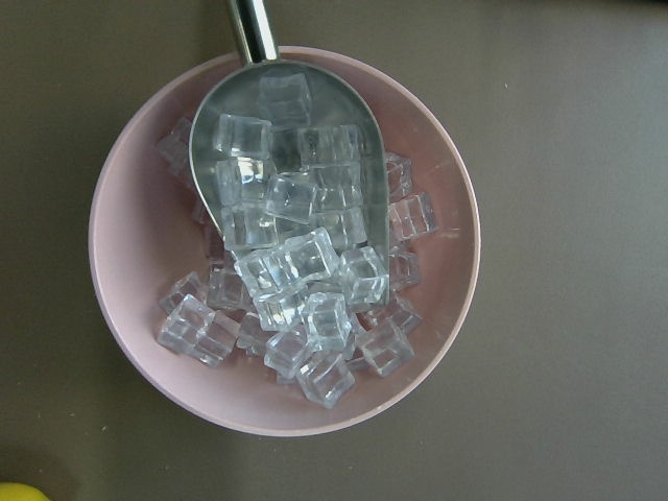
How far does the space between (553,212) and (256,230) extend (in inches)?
8.87

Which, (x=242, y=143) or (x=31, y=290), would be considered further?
(x=31, y=290)

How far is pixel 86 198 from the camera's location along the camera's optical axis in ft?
1.094

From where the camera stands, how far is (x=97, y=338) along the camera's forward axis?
33.8cm

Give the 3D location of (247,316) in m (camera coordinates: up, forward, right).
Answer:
(-0.040, 0.288, -0.052)

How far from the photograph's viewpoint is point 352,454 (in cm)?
35.3

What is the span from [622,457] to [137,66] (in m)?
0.456

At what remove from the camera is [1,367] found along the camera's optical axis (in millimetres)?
334

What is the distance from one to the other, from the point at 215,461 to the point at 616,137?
0.375m

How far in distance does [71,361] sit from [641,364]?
41.6 cm

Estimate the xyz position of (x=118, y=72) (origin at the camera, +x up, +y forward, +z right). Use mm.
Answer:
(121, 331, -149)

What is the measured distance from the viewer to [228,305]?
288mm

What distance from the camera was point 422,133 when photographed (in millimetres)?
264

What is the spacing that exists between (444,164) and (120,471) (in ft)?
1.002

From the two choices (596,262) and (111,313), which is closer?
(111,313)

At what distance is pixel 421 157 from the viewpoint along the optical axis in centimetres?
28.0

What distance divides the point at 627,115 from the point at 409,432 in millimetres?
283

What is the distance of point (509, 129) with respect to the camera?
34.9 cm

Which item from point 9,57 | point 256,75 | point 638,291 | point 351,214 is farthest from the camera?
point 638,291

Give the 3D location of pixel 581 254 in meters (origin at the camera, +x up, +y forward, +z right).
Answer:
(-0.004, 0.356, 0.182)

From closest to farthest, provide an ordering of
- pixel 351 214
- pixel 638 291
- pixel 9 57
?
pixel 351 214, pixel 9 57, pixel 638 291

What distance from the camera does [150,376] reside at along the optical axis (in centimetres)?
24.5

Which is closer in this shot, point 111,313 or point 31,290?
point 111,313
